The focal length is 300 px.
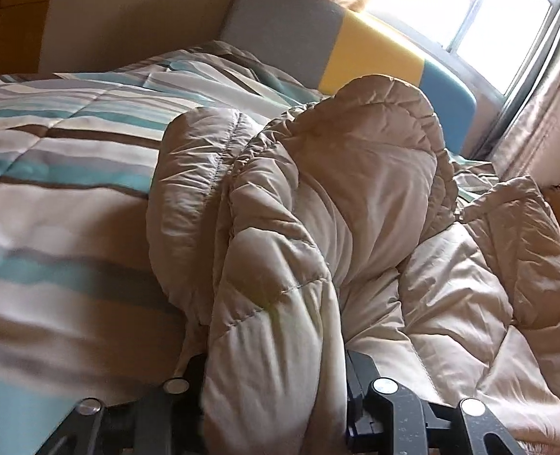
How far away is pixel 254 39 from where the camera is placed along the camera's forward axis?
2.980 ft

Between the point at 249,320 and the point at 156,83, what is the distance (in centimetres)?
59.2

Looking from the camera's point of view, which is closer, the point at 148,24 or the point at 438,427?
the point at 438,427

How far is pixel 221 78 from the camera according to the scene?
71.7cm

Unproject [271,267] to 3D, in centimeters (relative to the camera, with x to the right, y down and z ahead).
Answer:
(-0.2, 1.2, 8.6)

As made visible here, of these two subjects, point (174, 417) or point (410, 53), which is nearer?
point (174, 417)

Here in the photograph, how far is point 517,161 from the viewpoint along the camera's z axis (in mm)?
1365

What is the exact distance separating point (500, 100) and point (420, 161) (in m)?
1.993

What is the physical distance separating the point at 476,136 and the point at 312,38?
126.6 centimetres

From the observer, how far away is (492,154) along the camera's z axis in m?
1.462

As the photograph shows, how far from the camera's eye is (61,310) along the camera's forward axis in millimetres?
130

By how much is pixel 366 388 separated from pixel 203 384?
46mm

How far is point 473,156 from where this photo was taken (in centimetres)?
158.5

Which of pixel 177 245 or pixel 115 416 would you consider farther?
pixel 177 245

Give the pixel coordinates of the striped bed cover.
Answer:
[15,205]

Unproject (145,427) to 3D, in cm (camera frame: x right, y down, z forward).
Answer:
(-3.2, 4.6, 5.4)

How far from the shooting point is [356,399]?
0.230 feet

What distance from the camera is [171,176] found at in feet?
0.493
